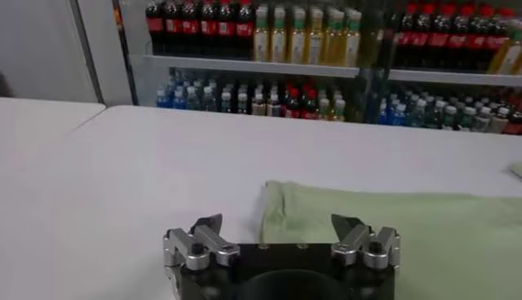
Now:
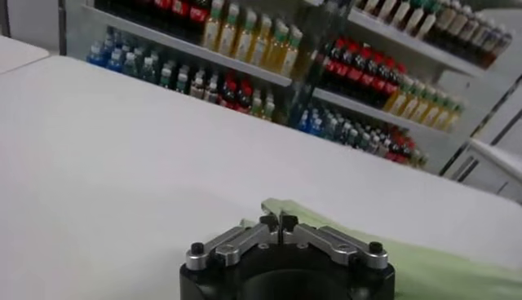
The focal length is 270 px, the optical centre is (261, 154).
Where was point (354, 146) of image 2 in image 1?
[455, 126]
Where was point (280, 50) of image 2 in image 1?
[338, 39]
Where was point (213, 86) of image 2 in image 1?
[274, 97]
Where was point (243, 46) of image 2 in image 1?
[297, 48]
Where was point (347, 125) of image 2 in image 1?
[439, 103]
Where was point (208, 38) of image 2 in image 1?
[259, 50]
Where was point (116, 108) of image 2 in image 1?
[164, 150]
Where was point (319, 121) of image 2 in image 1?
[402, 107]
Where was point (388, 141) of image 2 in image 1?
[505, 109]
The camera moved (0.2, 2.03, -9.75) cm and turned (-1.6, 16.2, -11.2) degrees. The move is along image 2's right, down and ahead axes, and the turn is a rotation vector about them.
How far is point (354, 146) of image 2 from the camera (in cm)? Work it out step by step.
In image 1: (455, 126)
Lens distortion: small
Corrected for the turn = (455, 126) rotated by (1.6, -16.2, 11.2) degrees = (359, 149)
Parallax in x = 359 − 354 = 5 px, too small to triangulate
Depth ≈ 151.5 cm
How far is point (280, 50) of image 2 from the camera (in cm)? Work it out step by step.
In image 1: (338, 39)
Lens distortion: small
Corrected for the turn = (338, 39) rotated by (1.6, -16.2, 11.2) degrees = (281, 45)
Parallax in y = 45 − 50 = -5 px, too small to triangulate
Depth ≈ 121.8 cm
